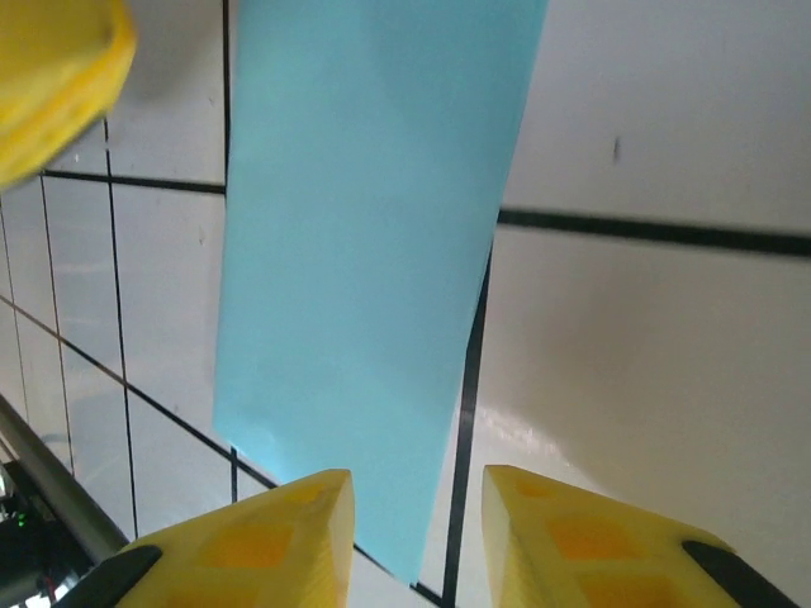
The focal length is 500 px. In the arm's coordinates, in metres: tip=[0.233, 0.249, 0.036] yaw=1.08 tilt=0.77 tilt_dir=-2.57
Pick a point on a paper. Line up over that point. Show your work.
Paper: pixel (378, 108)
Spot straight below the gripper: (491, 449)
Error right in the picture ≈ -0.029 m
Error up in the picture ≈ 0.079 m
Picture right, in the arm's axes = (cos(yaw), sin(yaw)) = (cos(1.08), sin(1.08)) = (0.471, 0.882)
Picture up, in the arm's axes = (-sin(yaw), cos(yaw)) = (-0.882, 0.471)
Move = error right · picture right + error up · picture up = -0.029 · (0.471, 0.882) + 0.079 · (-0.882, 0.471) = (-0.083, 0.012) m
Goal = tip + move = (0.233, 0.249) + (-0.083, 0.012) = (0.150, 0.261) m
Distance to move = √((-0.083)² + 0.012²) = 0.084 m
Lined up before the move (within 0.02 m)? 0.084 ≥ 0.02, so no
